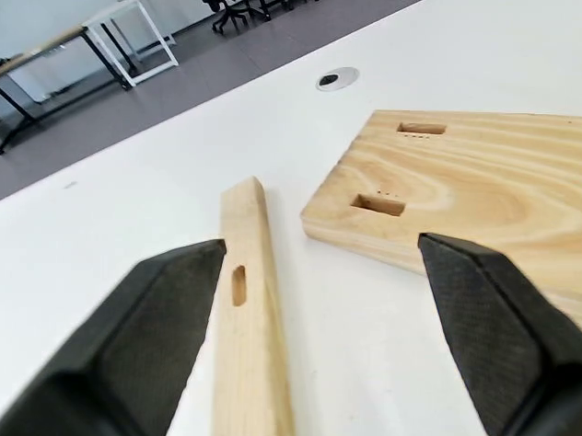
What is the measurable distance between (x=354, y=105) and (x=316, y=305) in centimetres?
25.9

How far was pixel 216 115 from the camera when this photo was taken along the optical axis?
0.44m

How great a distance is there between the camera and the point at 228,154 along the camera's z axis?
0.36 metres

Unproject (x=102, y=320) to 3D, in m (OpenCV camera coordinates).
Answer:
(-0.037, 0.020, 0.055)

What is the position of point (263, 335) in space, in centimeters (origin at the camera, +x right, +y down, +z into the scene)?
(-1.7, 7.5, 17.6)

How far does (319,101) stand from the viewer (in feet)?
1.23

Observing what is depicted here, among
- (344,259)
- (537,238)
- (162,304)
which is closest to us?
(162,304)

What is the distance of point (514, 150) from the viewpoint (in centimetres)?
19.3

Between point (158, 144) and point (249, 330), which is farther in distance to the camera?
point (158, 144)

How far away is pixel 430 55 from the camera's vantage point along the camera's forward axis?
36.6cm

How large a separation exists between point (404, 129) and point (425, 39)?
0.770 ft

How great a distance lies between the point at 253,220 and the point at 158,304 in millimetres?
184

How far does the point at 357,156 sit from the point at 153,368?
220 mm

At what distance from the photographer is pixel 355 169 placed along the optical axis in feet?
0.77

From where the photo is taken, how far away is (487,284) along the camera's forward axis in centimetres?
6.0

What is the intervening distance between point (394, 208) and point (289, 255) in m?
0.09

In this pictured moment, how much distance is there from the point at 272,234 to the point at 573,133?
23.1 centimetres

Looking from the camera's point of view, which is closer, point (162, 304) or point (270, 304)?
point (162, 304)

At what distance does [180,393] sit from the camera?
6.8 cm

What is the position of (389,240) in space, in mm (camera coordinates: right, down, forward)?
(66, 15, 181)

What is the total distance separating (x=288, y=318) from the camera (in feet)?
0.63

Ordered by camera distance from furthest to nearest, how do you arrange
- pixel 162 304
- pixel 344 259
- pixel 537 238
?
pixel 344 259, pixel 537 238, pixel 162 304

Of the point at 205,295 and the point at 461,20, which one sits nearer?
the point at 205,295
